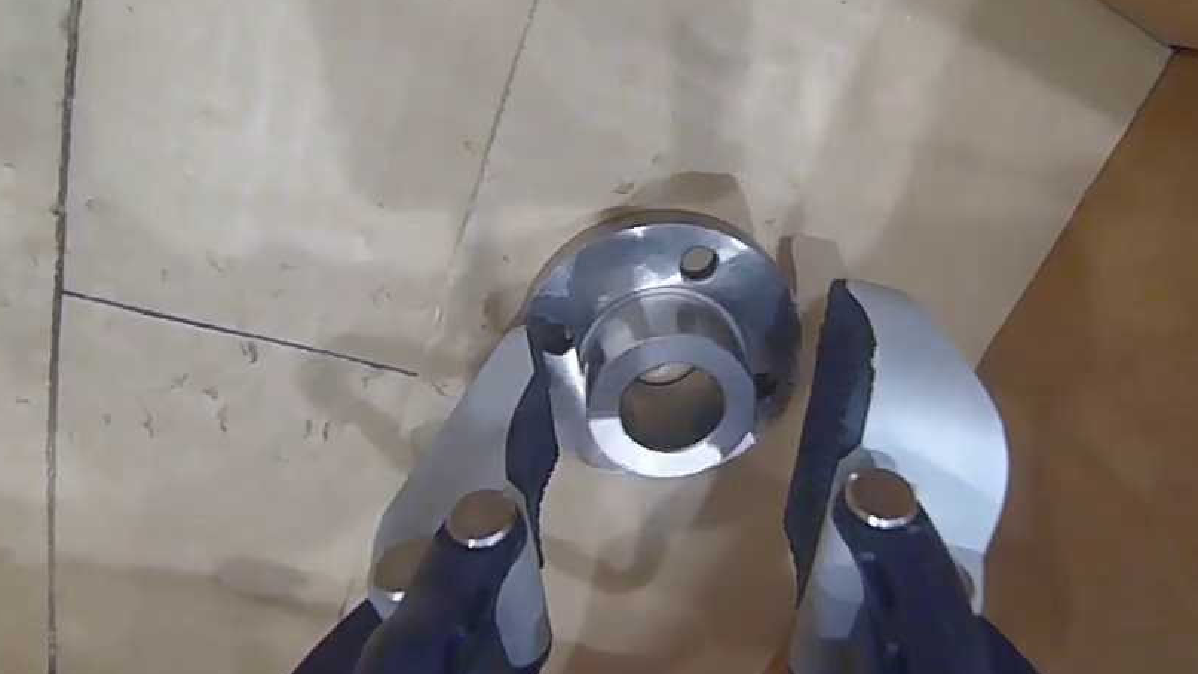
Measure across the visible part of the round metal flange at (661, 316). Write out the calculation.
Physical size ≈ 4.7 cm
Opposite edges: (633, 213), (704, 470)
Apparent size = sqrt((704 - 633)^2 + (470 - 213)^2) = 267 px
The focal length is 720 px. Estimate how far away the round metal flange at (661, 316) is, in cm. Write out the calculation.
Depth = focal length * physical size / apparent size = 720 * 4.7 / 267 = 12.7 cm
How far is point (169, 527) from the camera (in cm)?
14.3
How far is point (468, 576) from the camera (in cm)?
8.0
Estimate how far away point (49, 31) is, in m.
0.098
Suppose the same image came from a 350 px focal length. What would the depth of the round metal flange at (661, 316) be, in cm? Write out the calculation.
Depth = focal length * physical size / apparent size = 350 * 4.7 / 267 = 6.2 cm
